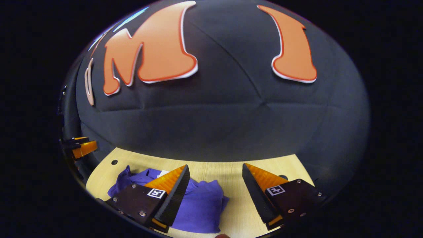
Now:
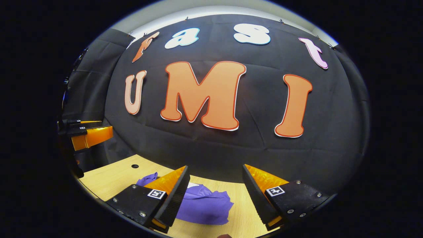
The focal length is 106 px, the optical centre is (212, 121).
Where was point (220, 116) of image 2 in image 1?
[162, 59]
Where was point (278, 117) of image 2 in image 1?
[272, 44]
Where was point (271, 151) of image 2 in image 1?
[274, 108]
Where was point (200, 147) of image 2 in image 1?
[156, 119]
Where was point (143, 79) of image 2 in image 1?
[91, 65]
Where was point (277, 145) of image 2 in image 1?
[282, 95]
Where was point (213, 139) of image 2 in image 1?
[166, 102]
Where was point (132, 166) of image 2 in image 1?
[112, 162]
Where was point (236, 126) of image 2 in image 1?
[192, 67]
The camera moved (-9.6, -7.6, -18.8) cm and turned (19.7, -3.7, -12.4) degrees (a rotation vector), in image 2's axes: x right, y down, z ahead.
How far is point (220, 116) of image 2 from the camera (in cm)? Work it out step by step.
In image 1: (162, 59)
Lens distortion: too large to triangulate
Depth: about 40.1 cm
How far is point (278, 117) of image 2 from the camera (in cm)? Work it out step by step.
In image 1: (272, 44)
Lens distortion: too large to triangulate
Depth: about 35.6 cm
